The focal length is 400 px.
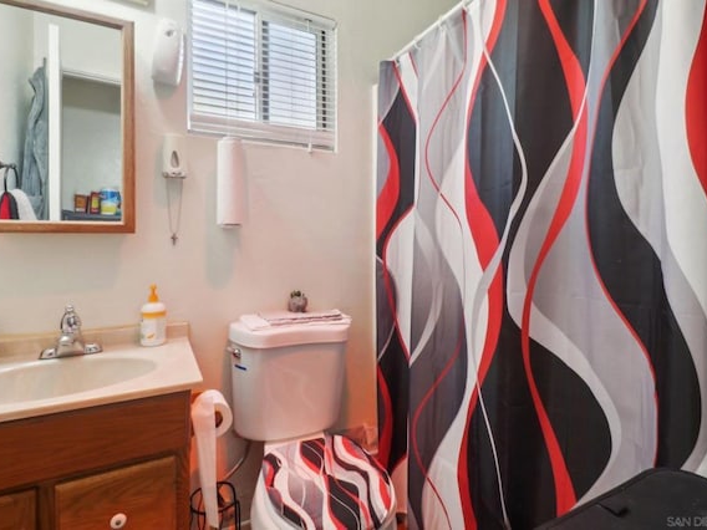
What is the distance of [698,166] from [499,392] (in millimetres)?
651

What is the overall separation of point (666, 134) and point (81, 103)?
4.89 feet

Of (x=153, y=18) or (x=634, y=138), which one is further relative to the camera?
(x=153, y=18)

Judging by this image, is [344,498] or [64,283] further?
[64,283]

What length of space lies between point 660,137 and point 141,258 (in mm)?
1423

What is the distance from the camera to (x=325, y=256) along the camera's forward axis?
1.63 m

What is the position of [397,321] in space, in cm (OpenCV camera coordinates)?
(17, 22, 153)

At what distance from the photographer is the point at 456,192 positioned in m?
1.22

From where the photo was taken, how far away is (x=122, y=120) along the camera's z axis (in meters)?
1.22

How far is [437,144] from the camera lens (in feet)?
4.24

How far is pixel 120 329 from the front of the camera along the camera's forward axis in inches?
50.3

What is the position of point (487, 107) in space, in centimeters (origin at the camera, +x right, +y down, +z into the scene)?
(37, -44, 109)

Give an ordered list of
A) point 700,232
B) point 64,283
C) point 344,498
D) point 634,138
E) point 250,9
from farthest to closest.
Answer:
point 250,9 → point 64,283 → point 344,498 → point 634,138 → point 700,232

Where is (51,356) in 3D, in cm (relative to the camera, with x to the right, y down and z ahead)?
(-85, 26, 113)

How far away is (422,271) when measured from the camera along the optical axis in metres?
1.36

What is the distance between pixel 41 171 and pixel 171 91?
18.1 inches

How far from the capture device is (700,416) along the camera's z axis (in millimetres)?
684

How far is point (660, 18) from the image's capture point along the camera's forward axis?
2.40ft

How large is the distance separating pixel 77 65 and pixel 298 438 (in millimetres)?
1359

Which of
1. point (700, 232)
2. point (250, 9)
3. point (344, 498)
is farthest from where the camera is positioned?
point (250, 9)

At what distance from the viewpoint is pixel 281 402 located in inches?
52.6

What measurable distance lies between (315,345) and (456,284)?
0.52 m

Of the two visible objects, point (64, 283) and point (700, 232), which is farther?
point (64, 283)
